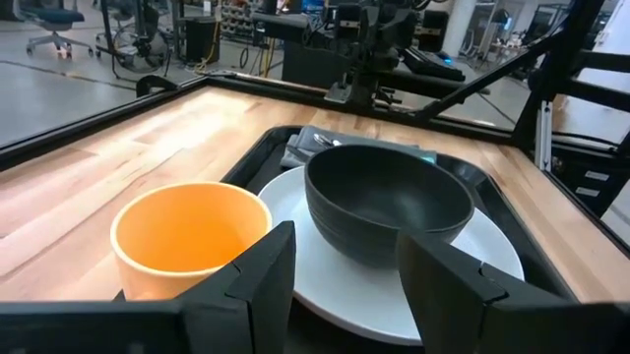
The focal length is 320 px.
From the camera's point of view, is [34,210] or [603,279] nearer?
[34,210]

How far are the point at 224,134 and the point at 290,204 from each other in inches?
8.24

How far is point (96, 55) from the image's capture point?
425.3 centimetres

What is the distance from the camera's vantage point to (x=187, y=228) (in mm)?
219

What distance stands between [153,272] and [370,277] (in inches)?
6.75

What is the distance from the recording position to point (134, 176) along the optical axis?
1.189ft

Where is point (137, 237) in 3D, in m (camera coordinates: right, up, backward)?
(-0.106, -0.034, -0.186)

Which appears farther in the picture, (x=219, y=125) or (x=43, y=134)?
(x=219, y=125)

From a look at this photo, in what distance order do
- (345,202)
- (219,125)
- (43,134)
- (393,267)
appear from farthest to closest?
1. (219,125)
2. (43,134)
3. (345,202)
4. (393,267)

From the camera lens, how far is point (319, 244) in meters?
0.28

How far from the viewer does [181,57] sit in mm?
4292

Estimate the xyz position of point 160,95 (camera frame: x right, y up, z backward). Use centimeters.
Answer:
(-28.6, 15.3, -57.7)

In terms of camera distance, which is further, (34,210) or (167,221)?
(34,210)

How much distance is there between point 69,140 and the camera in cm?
41.0

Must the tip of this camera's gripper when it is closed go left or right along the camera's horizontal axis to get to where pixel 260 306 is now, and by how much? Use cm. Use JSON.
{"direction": "left", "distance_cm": 2.2}

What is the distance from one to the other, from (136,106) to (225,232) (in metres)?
0.40

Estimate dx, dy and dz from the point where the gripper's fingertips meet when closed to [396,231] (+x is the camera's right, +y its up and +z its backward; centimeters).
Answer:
(4.6, -1.8, -11.9)

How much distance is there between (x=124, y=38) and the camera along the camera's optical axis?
4054 mm

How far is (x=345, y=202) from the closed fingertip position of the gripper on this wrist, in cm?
21.8

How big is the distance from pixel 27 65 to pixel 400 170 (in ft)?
16.35

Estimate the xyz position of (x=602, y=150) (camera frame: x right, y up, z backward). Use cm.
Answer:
(74.5, 7.6, -82.3)

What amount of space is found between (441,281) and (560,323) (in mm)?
32

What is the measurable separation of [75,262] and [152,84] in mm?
456

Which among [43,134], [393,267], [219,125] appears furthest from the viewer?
[219,125]

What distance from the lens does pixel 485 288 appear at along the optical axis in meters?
0.06

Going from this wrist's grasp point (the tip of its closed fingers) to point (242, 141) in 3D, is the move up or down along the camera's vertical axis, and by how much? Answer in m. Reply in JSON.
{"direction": "up", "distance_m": 0.075}

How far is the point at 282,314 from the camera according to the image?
0.08m
